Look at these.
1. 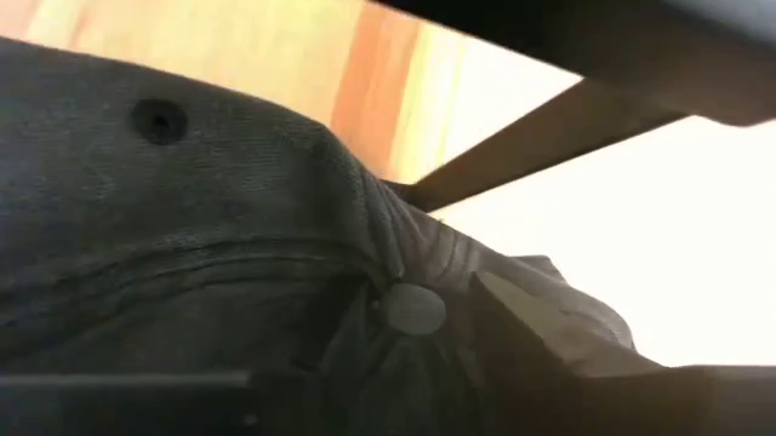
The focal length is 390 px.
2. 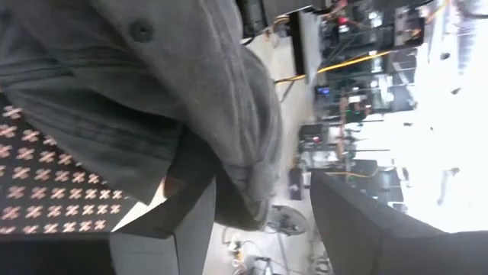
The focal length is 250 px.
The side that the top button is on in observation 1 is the left.
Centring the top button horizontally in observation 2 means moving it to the right.
